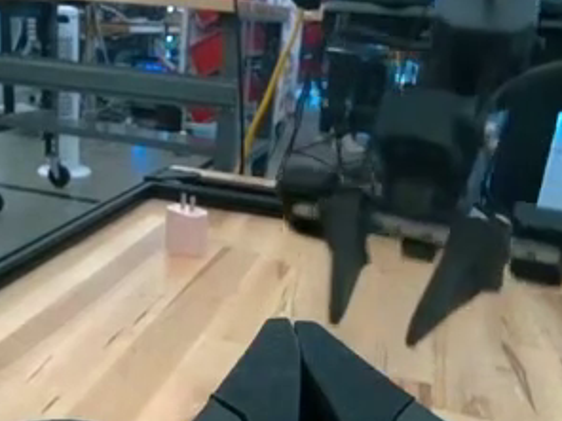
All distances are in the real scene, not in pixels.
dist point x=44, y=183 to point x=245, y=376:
114 inches
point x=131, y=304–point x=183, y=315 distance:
2 inches
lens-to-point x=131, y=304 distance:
20 inches
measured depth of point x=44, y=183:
109 inches
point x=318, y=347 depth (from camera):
4 inches
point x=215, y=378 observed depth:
17 inches
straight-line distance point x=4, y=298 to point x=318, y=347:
19 inches
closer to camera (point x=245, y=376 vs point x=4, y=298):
point x=245, y=376
